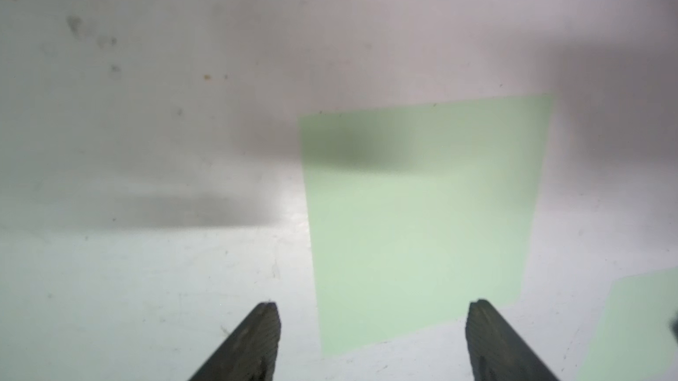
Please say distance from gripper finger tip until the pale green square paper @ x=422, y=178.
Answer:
Looks like 57 mm.
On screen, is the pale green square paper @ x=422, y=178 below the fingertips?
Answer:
No.
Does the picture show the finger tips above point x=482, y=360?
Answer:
Yes.
